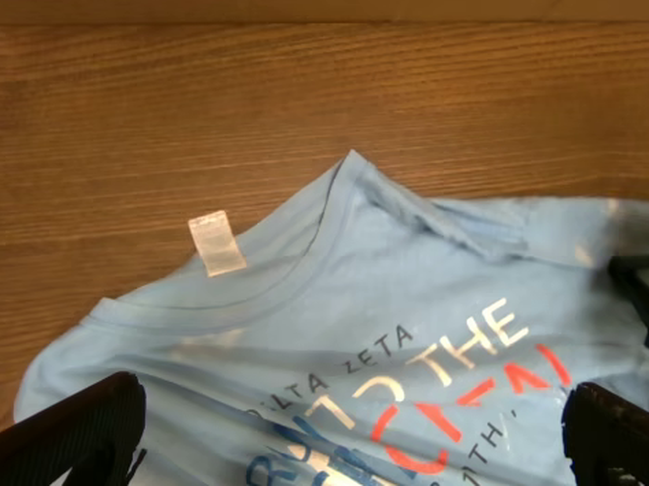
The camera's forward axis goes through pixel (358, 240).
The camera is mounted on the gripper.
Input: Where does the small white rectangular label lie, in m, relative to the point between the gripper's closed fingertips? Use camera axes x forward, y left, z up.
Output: (0.225, 0.106, 0.044)
